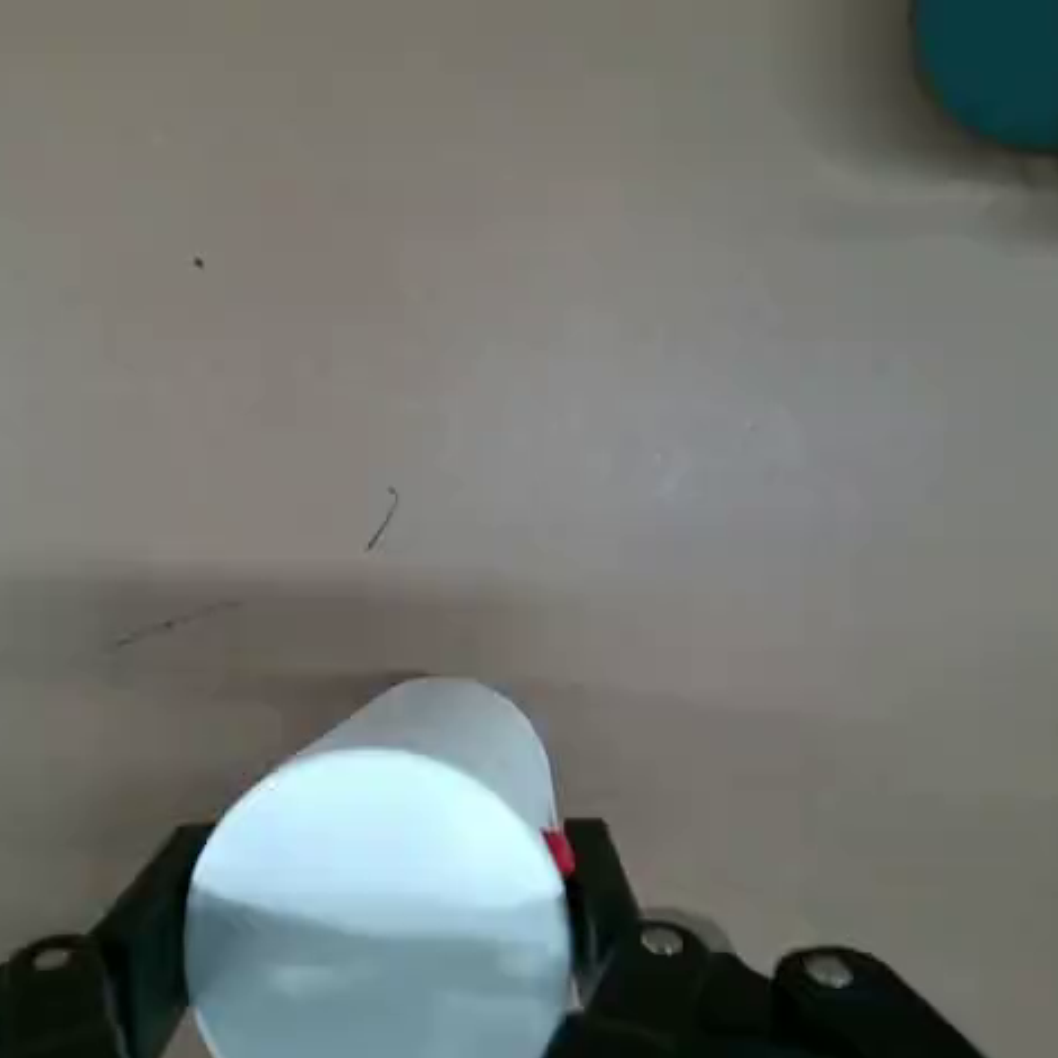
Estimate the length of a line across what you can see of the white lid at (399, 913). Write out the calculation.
Actual size ≈ 5.4 cm
Edges: (187, 913), (564, 913)
Size in pixels = 564 - 187 = 377 px
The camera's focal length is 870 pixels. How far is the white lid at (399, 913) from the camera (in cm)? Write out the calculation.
Distance = focal length * actual size / size in pixels = 870 * 5.4 / 377 = 12.5 cm
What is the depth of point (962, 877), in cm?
25.5
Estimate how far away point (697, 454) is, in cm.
25.6
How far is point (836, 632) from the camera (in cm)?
25.6
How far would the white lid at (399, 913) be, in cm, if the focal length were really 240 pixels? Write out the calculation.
Distance = focal length * actual size / size in pixels = 240 * 5.4 / 377 = 3.4 cm
